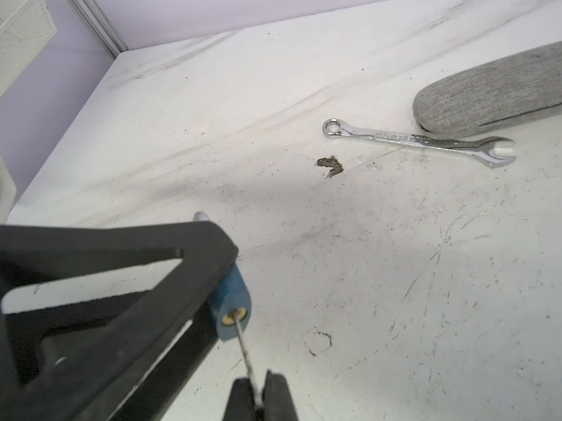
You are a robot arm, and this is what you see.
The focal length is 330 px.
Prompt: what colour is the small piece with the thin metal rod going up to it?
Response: blue with a brass-coloured centre

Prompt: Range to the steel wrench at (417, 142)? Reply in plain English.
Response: Looks like 33.3 cm.

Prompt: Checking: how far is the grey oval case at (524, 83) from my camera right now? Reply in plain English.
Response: About 28.9 cm.

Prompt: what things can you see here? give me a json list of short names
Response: ["wrench", "grey rounded fabric-like object", "black frame", "blue piece with a brass-coloured centre", "black gripper tips", "white tabletop"]

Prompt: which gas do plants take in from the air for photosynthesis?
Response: carbon dioxide

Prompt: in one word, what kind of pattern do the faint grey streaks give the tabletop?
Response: marbled

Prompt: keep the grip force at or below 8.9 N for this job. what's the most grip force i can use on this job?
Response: you can use up to 8.9 N of grip force.

